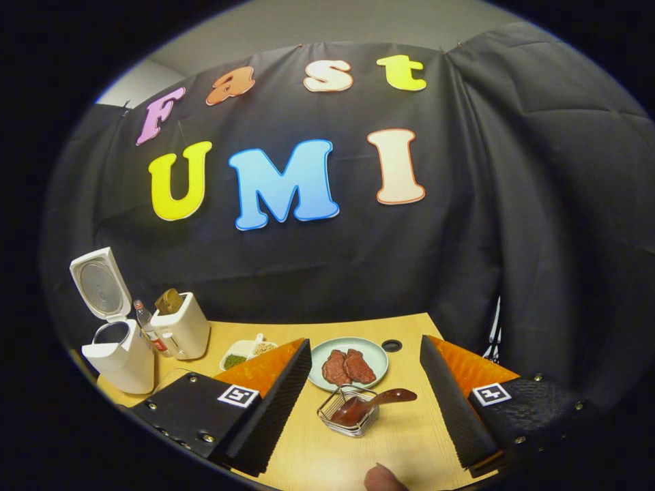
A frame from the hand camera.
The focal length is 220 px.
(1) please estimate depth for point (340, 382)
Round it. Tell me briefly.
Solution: Roughly 15 inches from the viewpoint.
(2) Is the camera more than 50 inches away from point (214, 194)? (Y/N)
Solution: N
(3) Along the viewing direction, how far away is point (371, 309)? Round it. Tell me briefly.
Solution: About 29 inches.
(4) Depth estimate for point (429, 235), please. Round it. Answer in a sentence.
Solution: The camera is 27 inches from point (429, 235).
